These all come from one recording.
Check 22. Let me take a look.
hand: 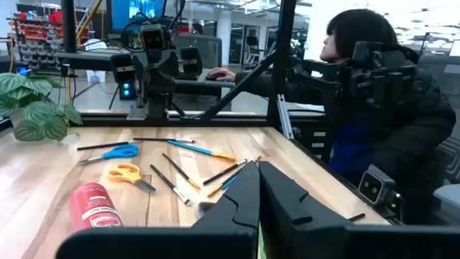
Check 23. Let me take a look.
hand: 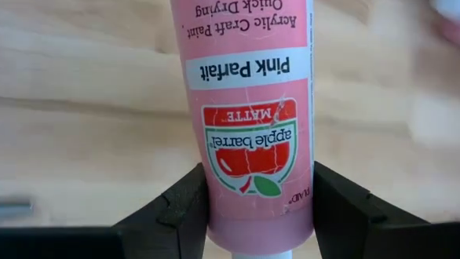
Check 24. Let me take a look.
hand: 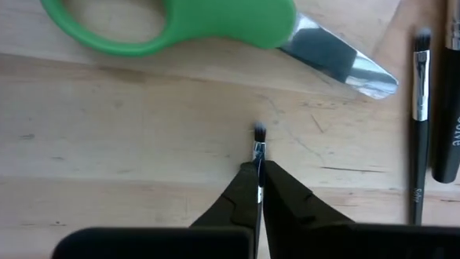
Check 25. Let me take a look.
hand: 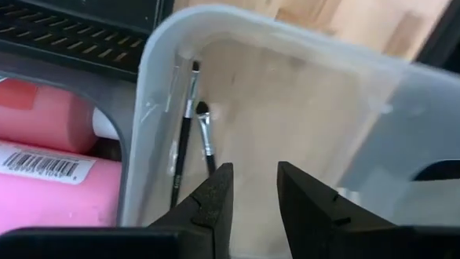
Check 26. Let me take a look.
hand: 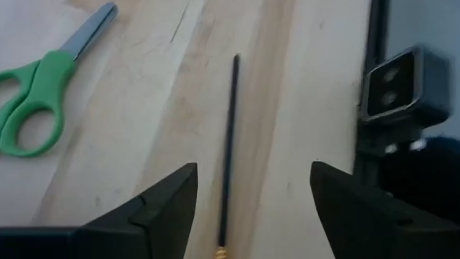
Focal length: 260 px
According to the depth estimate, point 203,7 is 0.19 metres from the camera.
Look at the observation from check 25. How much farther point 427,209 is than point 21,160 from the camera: 0.11 metres.
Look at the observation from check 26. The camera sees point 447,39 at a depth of 0.24 metres.
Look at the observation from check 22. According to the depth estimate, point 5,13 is 4.01 metres from the camera.
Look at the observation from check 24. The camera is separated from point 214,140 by 0.10 metres.
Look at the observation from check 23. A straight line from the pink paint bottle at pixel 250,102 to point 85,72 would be 0.13 metres long.
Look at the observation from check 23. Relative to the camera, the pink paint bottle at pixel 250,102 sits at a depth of 0.07 metres.
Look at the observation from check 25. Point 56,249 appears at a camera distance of 0.04 metres.
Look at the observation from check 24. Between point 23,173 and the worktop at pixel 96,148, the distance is 0.03 metres.
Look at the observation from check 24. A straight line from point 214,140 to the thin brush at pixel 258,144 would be 0.02 metres long.
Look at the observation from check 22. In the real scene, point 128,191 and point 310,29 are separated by 4.09 metres, point to point.
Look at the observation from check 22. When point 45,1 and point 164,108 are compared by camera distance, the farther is point 45,1.
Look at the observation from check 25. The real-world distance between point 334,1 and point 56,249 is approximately 0.17 metres.
